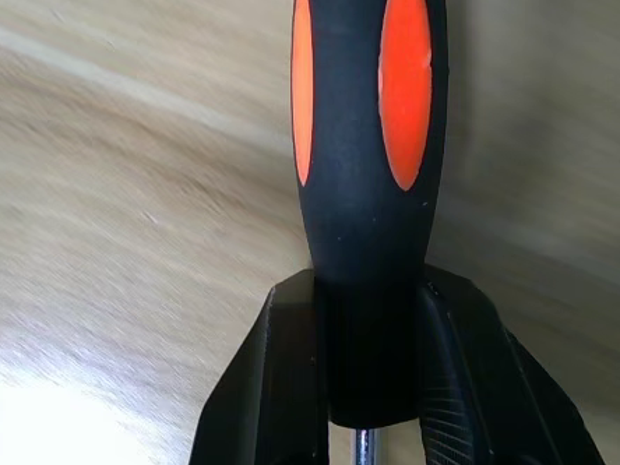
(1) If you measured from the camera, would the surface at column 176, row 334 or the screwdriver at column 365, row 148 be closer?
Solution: screwdriver at column 365, row 148
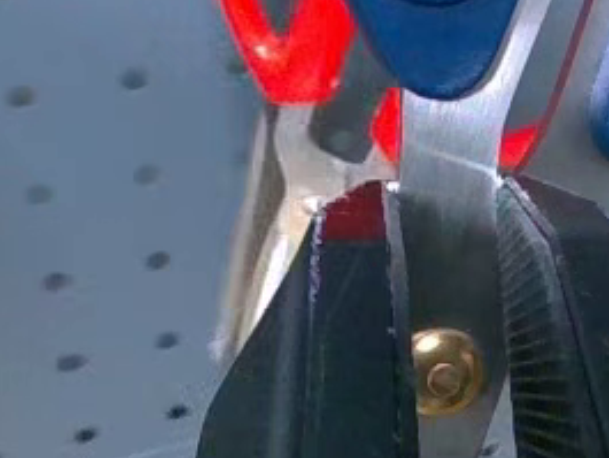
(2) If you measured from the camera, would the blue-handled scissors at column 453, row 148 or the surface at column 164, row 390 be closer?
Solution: blue-handled scissors at column 453, row 148
